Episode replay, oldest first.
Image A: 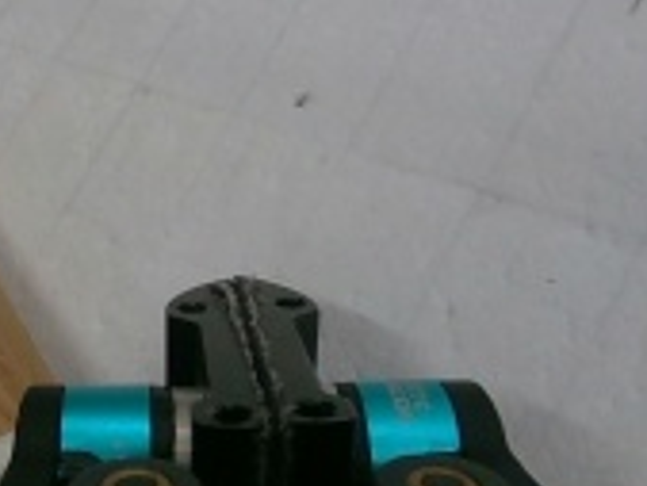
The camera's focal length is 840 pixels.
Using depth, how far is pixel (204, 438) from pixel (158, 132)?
71 mm
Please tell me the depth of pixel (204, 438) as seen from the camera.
72 mm
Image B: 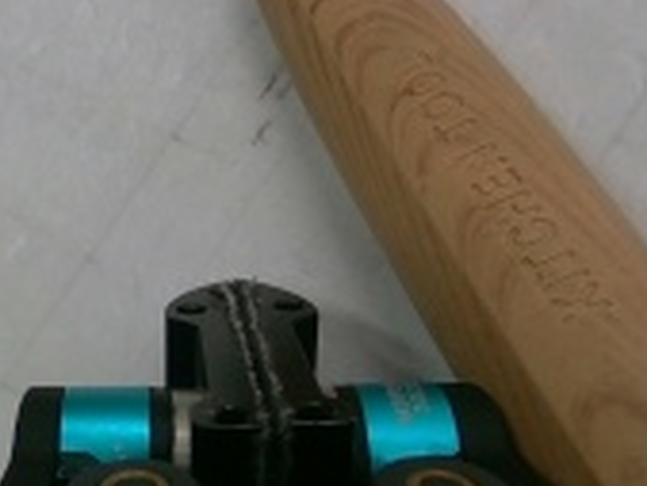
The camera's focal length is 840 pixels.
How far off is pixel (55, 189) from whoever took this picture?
137 mm
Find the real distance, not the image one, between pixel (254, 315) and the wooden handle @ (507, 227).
30 mm
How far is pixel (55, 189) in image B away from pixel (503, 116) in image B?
73 mm
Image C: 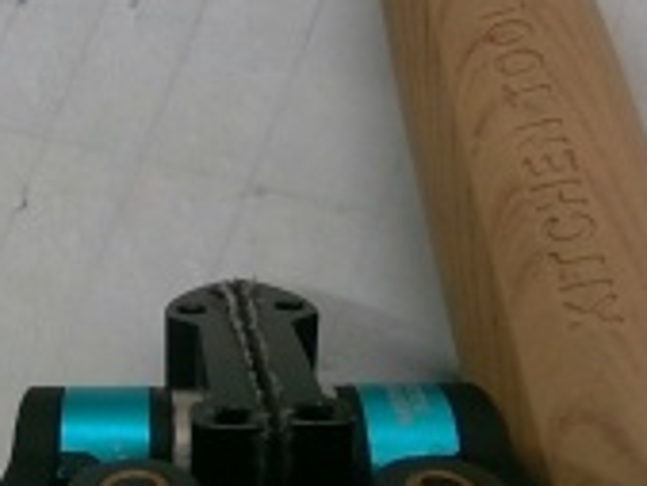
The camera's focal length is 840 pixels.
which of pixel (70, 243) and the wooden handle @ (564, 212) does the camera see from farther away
pixel (70, 243)
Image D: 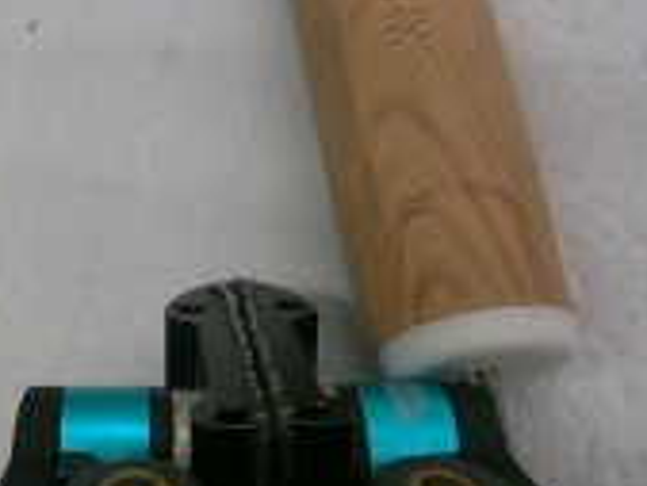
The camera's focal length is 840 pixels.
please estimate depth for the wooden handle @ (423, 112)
96 mm
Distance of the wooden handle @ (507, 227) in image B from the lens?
99 mm
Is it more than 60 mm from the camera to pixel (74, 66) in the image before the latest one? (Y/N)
Y
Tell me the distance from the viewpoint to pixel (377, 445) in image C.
78 mm
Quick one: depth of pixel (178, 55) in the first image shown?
137 mm
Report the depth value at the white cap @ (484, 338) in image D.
88 mm
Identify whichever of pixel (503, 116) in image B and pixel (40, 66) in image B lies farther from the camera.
pixel (40, 66) in image B
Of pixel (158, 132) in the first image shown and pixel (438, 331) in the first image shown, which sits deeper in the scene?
pixel (158, 132) in the first image shown
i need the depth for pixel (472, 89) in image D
98 mm
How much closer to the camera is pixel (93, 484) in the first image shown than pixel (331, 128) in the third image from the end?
52 mm
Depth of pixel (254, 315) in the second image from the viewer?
91 mm
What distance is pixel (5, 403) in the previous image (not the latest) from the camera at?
119 mm
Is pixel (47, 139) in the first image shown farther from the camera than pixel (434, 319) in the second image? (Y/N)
Y
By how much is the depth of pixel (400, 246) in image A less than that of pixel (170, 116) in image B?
23 mm
